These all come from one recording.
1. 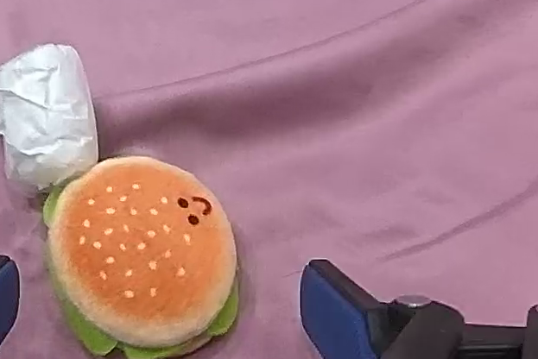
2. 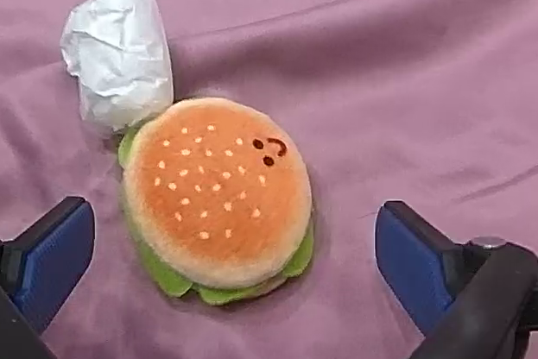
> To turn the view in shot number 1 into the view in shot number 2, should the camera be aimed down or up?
down
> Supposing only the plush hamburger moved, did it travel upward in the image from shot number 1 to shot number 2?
yes
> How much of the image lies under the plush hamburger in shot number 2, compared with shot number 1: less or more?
more
